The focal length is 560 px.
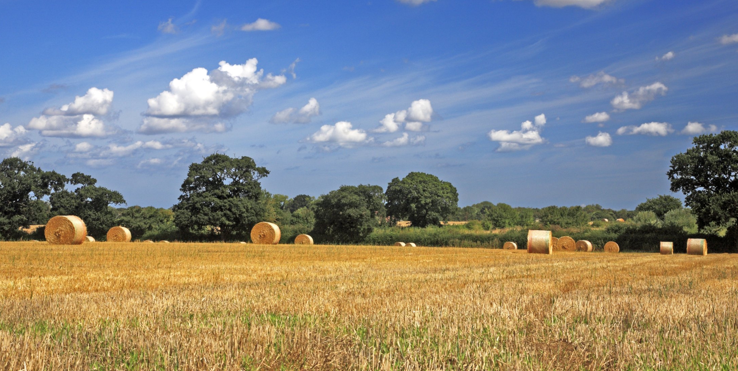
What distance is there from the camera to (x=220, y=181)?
171 feet

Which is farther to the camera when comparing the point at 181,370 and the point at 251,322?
the point at 251,322

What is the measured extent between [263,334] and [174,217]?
47721mm

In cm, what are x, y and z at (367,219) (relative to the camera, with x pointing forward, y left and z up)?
(5209, 8, -319)

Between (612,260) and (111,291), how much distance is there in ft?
65.4

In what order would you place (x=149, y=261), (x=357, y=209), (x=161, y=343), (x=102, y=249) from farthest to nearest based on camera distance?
1. (x=357, y=209)
2. (x=102, y=249)
3. (x=149, y=261)
4. (x=161, y=343)

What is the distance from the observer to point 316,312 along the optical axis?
7.19 m

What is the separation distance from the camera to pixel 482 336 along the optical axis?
569cm

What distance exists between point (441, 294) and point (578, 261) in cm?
1401

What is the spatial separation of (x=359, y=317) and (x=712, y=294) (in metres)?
7.00

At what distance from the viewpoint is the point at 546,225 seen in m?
59.9

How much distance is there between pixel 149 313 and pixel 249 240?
45676mm

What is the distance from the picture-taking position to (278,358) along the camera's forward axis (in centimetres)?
482

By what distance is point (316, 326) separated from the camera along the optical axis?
6.07 m

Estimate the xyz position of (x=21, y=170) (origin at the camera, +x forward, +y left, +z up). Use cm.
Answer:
(5307, 3247, 140)

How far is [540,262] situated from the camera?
20.1 metres

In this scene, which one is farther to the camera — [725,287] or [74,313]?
[725,287]

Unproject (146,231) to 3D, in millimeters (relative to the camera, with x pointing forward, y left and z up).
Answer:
(54279, 21384, -4401)

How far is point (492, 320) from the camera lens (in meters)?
6.49

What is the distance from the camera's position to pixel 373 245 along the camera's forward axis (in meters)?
48.0

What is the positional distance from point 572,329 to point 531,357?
5.23 feet

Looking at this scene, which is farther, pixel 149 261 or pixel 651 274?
pixel 149 261

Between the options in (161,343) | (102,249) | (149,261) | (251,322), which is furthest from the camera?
(102,249)
